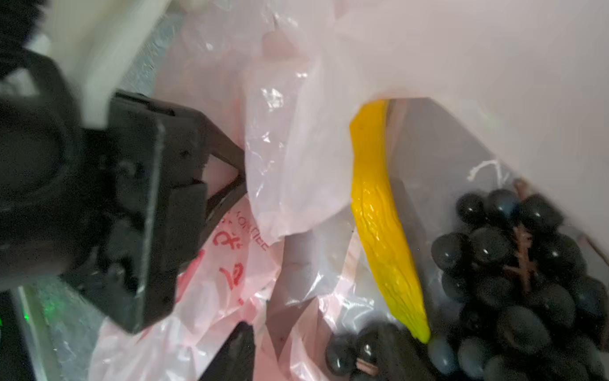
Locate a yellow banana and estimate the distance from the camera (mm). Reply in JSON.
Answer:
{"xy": [380, 222], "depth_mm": 174}

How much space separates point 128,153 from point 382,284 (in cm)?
14.4

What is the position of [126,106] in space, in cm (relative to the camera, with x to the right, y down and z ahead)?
(-5.3, -2.4, 8.9)

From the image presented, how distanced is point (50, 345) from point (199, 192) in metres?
0.233

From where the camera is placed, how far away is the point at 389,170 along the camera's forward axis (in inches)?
7.97

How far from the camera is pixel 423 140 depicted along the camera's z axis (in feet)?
0.655

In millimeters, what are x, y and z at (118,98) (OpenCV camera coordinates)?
(-58, -28, 95)

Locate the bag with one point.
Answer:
(508, 60)

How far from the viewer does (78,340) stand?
235 mm

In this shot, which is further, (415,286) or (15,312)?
(15,312)

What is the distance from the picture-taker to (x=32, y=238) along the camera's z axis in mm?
85

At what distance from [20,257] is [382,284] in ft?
0.512

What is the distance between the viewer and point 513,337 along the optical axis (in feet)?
0.424

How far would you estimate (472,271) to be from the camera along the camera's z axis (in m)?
0.158

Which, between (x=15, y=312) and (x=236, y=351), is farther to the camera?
(x=15, y=312)

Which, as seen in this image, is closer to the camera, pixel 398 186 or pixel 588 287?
pixel 588 287

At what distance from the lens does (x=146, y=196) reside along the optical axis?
0.089m

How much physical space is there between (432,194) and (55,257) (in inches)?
7.44

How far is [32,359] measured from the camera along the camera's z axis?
0.239 metres
